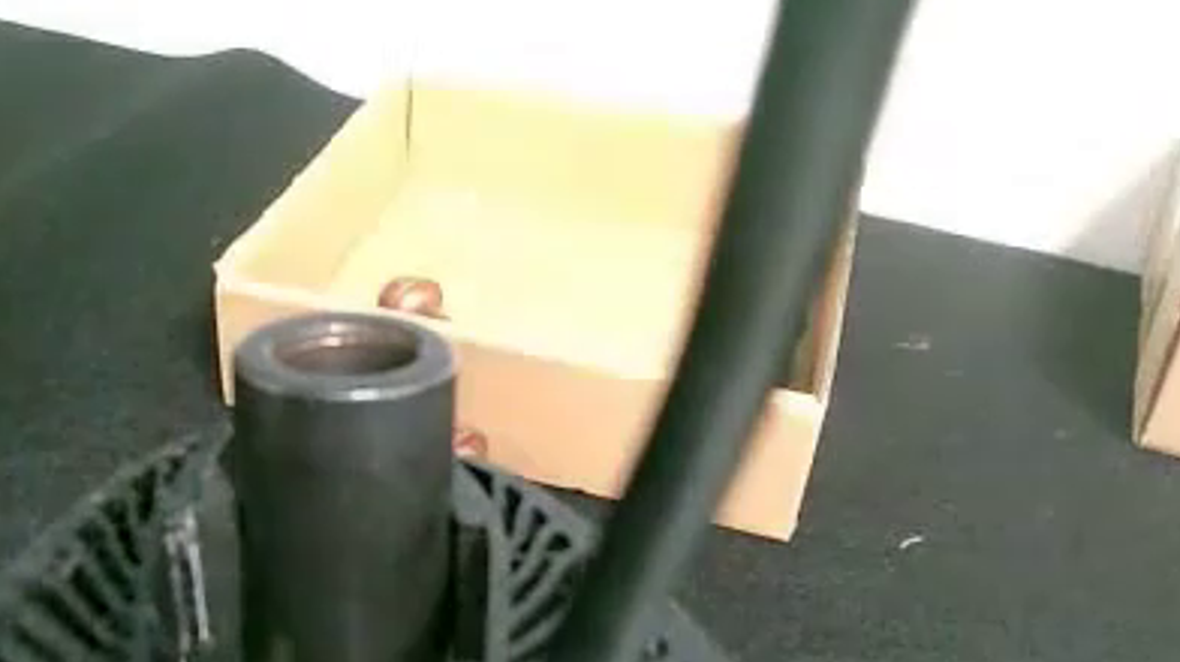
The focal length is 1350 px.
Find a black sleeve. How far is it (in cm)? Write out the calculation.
Pixel: (341, 525)
Edge pixels: (240, 543), (454, 546)
Size in pixels = √((454 - 240)² + (546 - 543)²) = 214 px
Physical size ≈ 1.8 cm
Depth = focal length × physical size / size in pixels = 1350 × 1.8 / 214 = 11.4 cm
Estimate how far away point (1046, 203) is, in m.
0.428
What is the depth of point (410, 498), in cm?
11.1
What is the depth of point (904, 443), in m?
0.347
